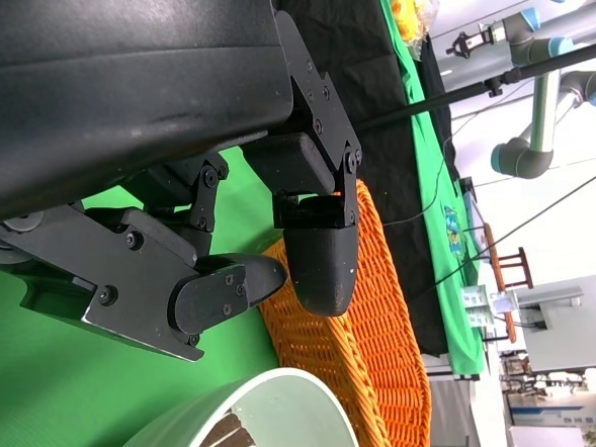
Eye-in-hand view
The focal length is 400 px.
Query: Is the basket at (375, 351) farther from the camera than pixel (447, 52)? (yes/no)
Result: no
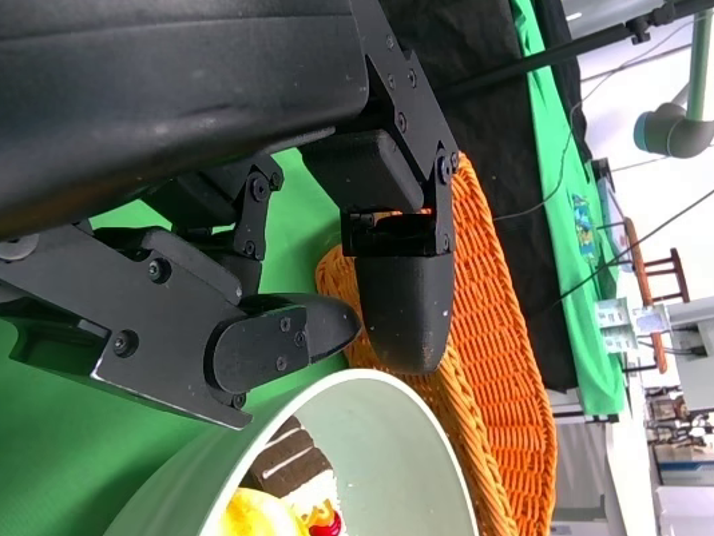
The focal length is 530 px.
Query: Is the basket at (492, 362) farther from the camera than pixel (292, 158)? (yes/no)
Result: yes
